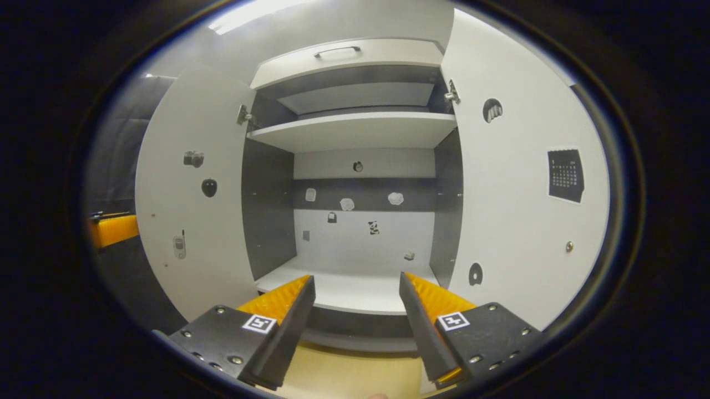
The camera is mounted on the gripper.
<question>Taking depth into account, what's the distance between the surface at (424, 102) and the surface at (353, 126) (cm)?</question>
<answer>Roughly 33 centimetres in a straight line.</answer>
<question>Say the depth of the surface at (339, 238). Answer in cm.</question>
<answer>I'd say 66 centimetres.</answer>
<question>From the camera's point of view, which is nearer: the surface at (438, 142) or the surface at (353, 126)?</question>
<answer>Going with the surface at (353, 126).</answer>
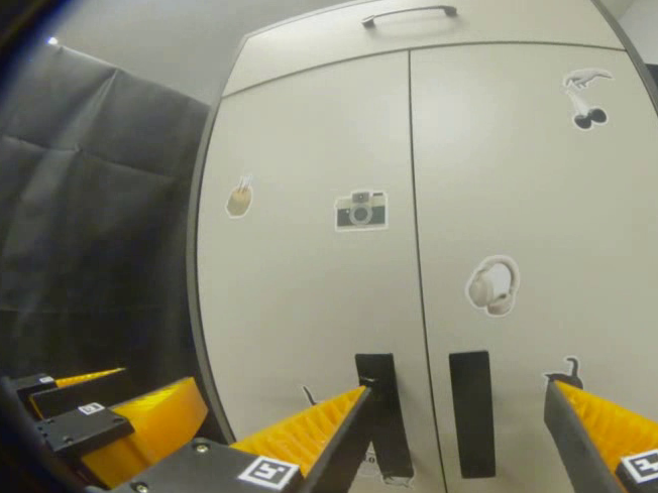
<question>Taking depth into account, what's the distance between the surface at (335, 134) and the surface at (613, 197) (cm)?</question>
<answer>Roughly 27 centimetres in a straight line.</answer>
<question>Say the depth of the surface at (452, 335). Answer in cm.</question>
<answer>I'd say 23 centimetres.</answer>
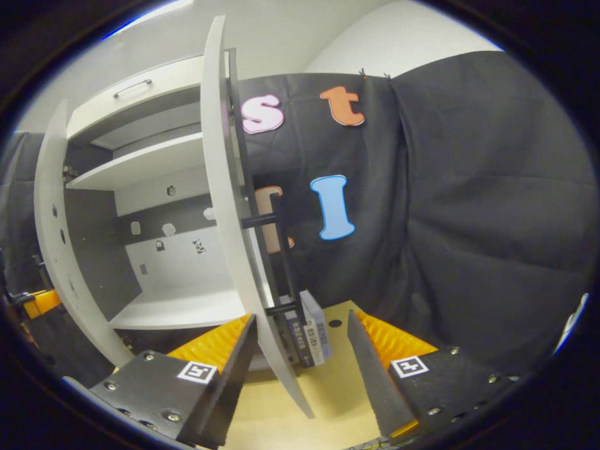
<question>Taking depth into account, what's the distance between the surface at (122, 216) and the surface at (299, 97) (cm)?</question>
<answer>Roughly 105 centimetres in a straight line.</answer>
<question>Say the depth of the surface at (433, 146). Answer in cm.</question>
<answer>I'd say 76 centimetres.</answer>
